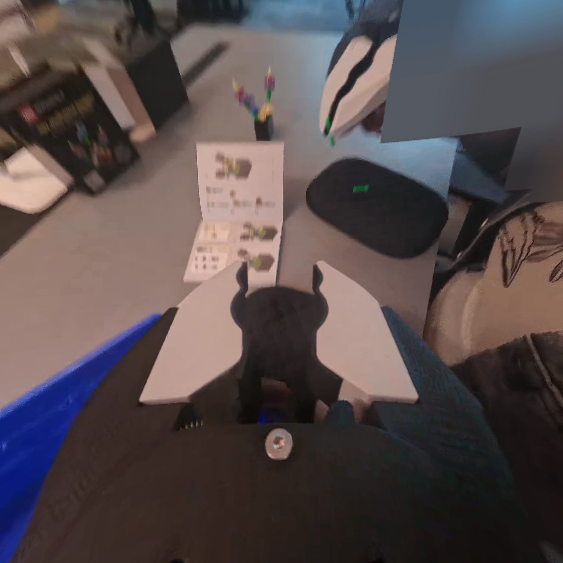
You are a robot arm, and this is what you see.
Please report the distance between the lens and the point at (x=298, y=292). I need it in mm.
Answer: About 265 mm
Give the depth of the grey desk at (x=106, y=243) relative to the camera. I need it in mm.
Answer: About 341 mm
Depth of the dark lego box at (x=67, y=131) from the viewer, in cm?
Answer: About 32.6 cm
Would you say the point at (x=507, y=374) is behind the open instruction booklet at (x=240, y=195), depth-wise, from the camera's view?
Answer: Nope
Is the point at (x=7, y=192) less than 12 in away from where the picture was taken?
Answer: Nope
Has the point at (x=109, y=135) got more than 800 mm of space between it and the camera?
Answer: Nope
